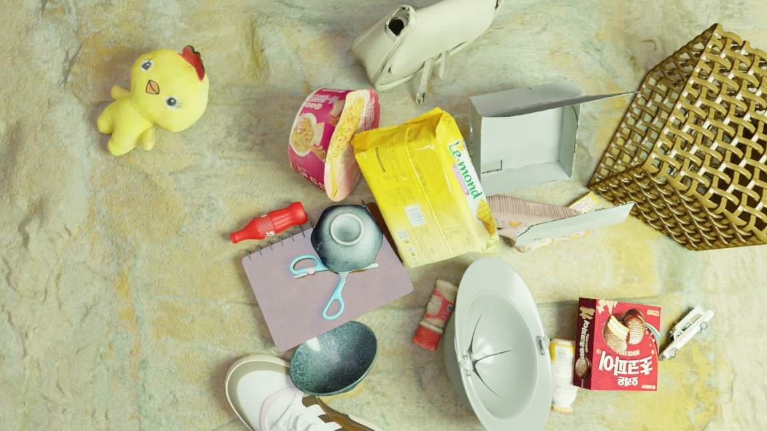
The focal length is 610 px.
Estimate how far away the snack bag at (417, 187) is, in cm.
90.1
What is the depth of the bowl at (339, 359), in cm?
91.8
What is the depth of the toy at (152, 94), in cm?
94.2
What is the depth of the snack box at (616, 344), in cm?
96.1
